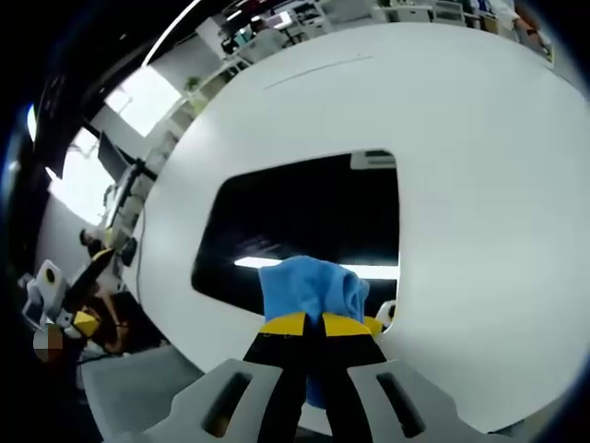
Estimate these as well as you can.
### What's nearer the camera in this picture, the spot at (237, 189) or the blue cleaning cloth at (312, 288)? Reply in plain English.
Depth-wise, of the spot at (237, 189) and the blue cleaning cloth at (312, 288), the nearer is the blue cleaning cloth at (312, 288).

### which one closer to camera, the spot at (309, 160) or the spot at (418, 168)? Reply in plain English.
Of the spot at (309, 160) and the spot at (418, 168), the shallower in depth is the spot at (418, 168).

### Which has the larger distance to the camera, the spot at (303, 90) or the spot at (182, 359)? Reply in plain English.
Between the spot at (303, 90) and the spot at (182, 359), the one lying at greater depth is the spot at (303, 90).

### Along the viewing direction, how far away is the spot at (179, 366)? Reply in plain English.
The camera is separated from the spot at (179, 366) by 6.6 inches.

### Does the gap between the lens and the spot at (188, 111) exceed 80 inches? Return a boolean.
true

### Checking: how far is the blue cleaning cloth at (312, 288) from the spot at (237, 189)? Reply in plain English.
The straight-line distance between the blue cleaning cloth at (312, 288) and the spot at (237, 189) is 7.0 inches.

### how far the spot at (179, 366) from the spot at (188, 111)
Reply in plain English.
Straight-line distance, the spot at (179, 366) to the spot at (188, 111): 197.1 inches.

